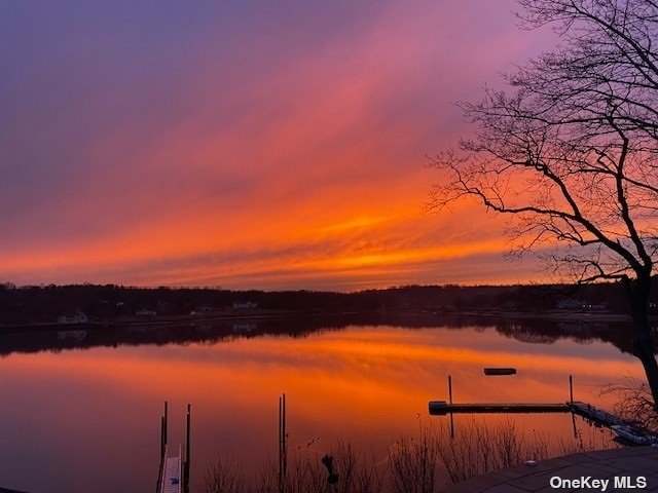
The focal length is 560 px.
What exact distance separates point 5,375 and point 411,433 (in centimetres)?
4086

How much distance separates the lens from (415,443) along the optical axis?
21859mm

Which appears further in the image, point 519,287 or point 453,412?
point 453,412

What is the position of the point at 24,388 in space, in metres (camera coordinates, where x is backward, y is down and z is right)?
(-40.94, 10.50, -22.47)

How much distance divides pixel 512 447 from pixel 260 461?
8.90m

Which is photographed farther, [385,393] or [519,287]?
[385,393]

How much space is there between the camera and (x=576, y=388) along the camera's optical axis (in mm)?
35906

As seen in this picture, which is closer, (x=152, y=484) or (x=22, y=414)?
(x=152, y=484)

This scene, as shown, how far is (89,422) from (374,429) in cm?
1543

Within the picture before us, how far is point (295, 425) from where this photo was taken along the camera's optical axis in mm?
26625

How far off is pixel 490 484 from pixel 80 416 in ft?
99.7

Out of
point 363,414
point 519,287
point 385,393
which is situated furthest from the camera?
point 385,393

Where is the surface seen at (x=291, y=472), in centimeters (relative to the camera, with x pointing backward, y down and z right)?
(-1838, 750, -124)

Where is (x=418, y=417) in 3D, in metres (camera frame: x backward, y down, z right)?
(-27.67, 8.53, 4.48)

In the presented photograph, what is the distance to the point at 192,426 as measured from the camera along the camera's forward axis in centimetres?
2709

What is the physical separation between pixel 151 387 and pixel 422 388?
19.5 m

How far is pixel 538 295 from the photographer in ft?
31.6

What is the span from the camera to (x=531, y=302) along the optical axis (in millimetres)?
10688

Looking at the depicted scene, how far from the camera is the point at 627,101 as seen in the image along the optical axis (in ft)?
21.4

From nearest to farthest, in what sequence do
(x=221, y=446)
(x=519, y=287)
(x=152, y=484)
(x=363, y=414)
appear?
(x=519, y=287)
(x=152, y=484)
(x=221, y=446)
(x=363, y=414)

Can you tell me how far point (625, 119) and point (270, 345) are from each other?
2727 inches

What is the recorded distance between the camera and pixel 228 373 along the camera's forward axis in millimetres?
46406

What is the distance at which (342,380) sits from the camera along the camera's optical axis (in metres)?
40.9
